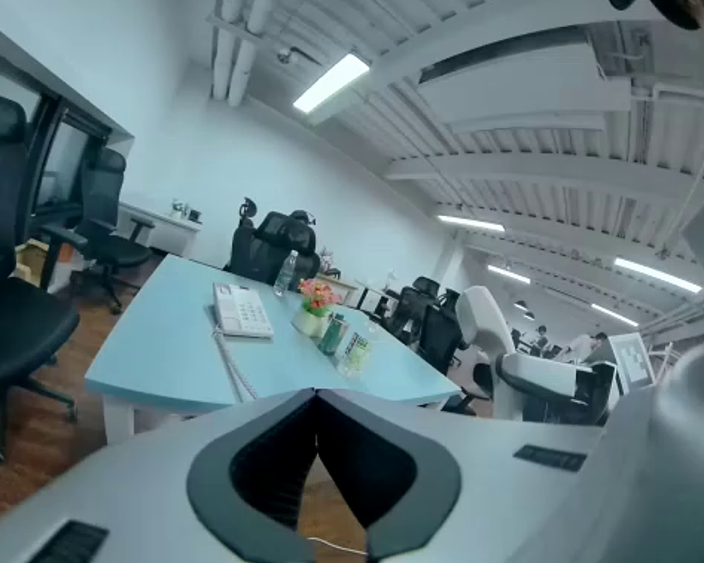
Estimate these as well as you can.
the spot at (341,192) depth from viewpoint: 3.64 m.
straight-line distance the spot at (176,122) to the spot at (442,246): 5.78 m.
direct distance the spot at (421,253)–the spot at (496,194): 2.03 m.
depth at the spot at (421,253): 5.09 m.
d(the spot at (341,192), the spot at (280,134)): 1.35 m.
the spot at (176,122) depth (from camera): 1.97 m.
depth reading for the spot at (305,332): 0.78 m.
